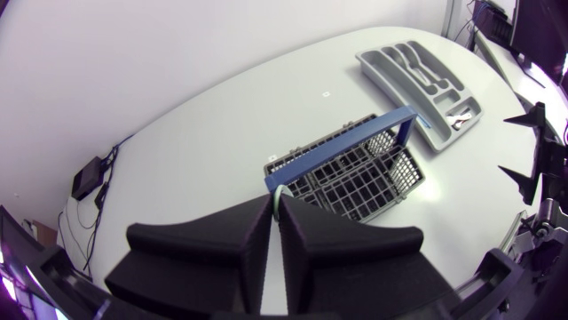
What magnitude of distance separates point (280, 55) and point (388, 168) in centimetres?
57.9

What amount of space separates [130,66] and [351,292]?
2.319 feet

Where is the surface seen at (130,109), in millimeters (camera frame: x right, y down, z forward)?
(-527, -128, 588)

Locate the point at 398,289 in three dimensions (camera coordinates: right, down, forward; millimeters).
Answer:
(26, 30, 28)

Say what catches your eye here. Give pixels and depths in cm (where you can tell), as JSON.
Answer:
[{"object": "straw", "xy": [280, 193]}, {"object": "basket", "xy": [351, 174], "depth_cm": 27.4}]

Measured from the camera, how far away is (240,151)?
0.494 meters

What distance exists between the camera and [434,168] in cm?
34.9

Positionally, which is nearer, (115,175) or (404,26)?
(115,175)

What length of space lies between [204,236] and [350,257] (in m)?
0.035

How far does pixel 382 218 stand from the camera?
1.095ft

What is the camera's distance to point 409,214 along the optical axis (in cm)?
31.8

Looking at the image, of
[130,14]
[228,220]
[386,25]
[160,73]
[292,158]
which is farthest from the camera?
[386,25]

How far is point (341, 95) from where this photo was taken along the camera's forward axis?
20.35 inches

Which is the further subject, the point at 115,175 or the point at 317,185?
the point at 115,175

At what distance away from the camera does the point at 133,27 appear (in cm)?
39.3

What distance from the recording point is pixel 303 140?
1.536 feet

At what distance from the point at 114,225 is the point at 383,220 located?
29.74 inches

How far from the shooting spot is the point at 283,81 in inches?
23.55
